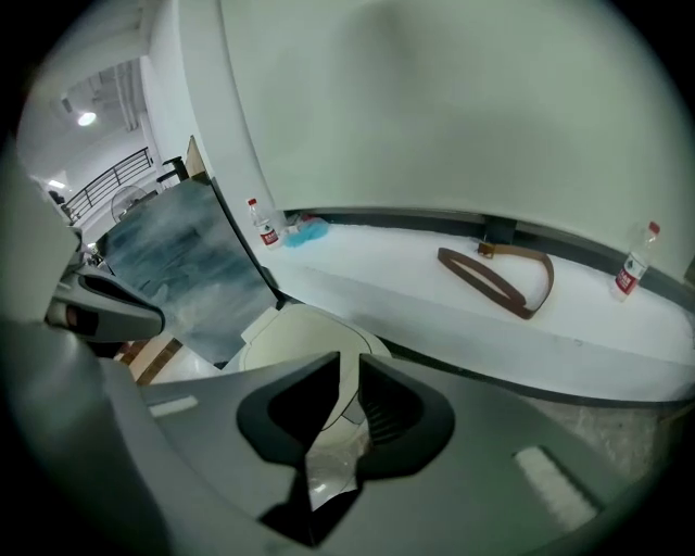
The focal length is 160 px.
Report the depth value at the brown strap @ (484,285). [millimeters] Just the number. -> 291
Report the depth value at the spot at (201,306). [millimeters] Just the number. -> 572
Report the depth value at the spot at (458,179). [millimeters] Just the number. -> 315
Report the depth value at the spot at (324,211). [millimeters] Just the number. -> 737
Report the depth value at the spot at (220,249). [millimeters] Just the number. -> 607
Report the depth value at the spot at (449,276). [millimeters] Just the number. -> 361
